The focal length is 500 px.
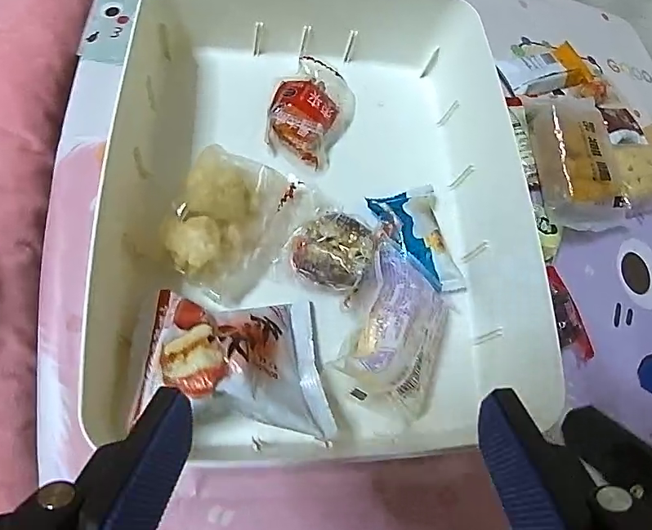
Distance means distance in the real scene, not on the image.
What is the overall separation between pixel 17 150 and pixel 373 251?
1.329ft

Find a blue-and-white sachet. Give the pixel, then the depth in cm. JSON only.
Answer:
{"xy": [415, 234], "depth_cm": 33.2}

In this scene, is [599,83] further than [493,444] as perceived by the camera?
Yes

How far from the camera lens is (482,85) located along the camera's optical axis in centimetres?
33.2

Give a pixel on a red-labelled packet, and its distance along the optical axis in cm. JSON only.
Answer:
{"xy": [306, 109], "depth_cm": 34.4}

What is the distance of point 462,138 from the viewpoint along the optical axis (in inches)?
14.35

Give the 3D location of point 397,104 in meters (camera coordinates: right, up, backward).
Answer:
(0.059, 0.132, -0.399)

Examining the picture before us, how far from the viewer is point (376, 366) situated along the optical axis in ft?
0.858

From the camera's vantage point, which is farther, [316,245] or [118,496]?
[316,245]

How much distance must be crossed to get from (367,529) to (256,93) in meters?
0.324

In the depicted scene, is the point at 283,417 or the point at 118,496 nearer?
the point at 118,496

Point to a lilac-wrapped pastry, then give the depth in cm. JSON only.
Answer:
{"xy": [399, 336], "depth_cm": 26.7}

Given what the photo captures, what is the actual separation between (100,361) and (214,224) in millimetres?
110

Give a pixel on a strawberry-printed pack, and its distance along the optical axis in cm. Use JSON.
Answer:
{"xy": [243, 361], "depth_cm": 25.0}

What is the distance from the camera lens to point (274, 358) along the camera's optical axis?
278 millimetres

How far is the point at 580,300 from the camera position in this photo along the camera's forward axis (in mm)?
373

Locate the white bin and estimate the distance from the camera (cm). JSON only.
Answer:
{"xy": [521, 238], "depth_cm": 28.9}

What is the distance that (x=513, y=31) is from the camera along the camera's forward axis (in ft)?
1.560

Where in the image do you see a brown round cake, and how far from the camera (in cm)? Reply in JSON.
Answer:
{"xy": [333, 251], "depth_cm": 31.1}

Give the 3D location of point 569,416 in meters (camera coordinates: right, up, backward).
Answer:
(0.084, -0.052, -0.153)

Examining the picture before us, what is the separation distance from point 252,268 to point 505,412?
237 millimetres

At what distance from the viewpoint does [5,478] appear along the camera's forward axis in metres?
0.351

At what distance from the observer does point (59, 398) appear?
27.6 centimetres
